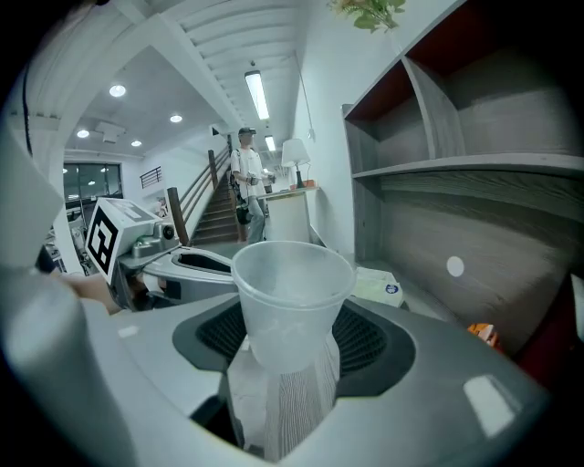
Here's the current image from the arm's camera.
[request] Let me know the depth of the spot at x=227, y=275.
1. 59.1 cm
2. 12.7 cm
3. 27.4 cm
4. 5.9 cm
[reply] 2.
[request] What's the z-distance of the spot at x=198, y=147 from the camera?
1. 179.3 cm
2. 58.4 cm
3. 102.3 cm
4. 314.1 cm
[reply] 4.
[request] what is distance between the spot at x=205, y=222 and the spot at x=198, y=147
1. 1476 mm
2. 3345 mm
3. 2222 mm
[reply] 3.
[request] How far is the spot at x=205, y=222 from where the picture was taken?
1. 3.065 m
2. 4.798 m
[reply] 1.
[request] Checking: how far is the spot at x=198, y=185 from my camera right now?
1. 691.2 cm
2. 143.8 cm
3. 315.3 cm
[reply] 3.
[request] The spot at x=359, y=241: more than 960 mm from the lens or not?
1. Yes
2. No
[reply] 2.
